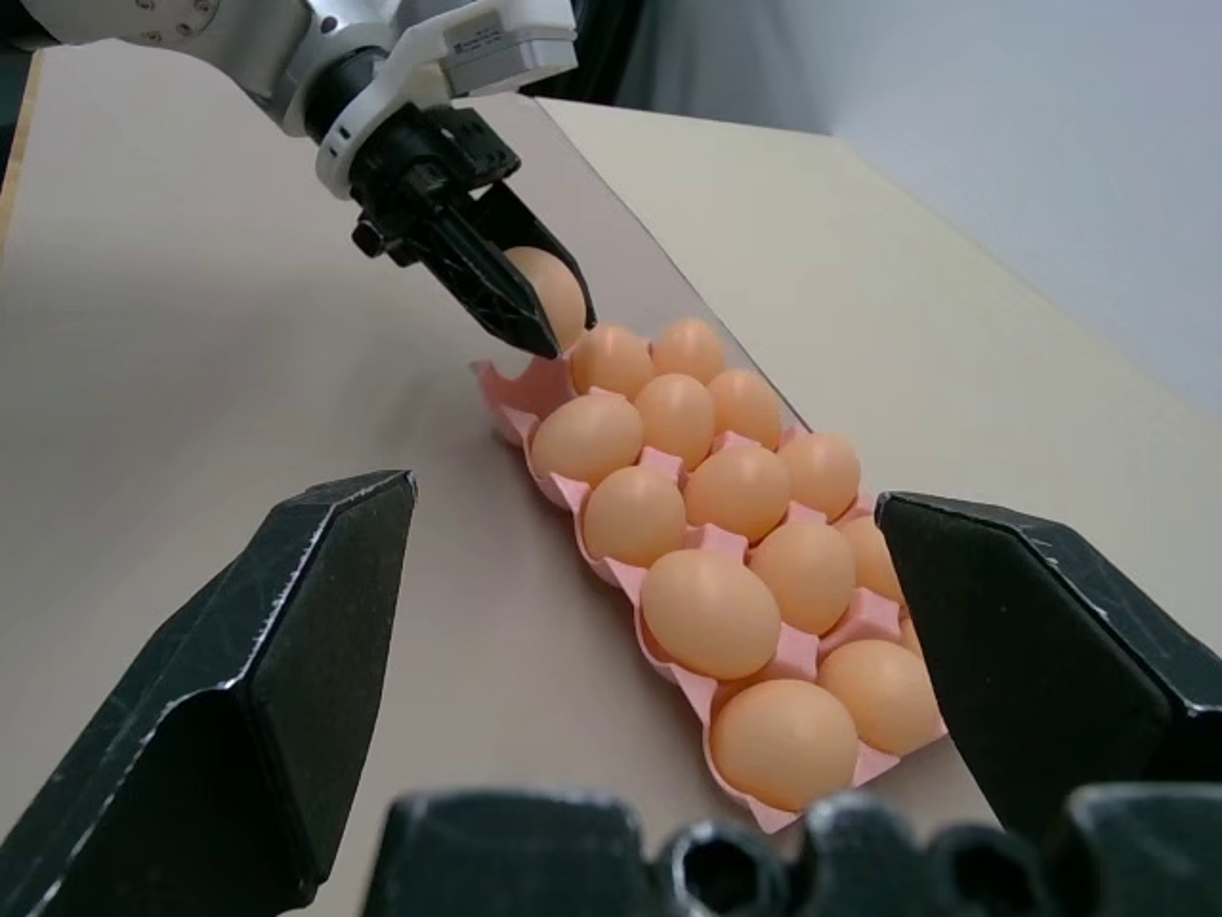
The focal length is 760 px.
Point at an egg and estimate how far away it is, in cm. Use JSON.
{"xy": [556, 291], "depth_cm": 31.2}
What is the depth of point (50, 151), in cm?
44.7
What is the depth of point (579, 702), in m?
0.268
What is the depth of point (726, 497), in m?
0.306
